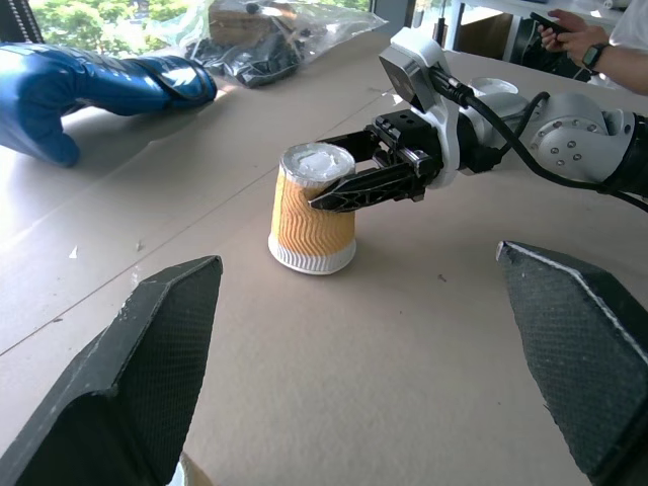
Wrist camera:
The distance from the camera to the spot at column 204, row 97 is 53 cm.
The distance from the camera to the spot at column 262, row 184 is 41 cm.
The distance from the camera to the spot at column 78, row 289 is 29 cm.
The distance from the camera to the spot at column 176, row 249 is 33 cm.
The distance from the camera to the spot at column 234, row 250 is 34 cm.
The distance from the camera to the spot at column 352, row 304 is 30 cm.
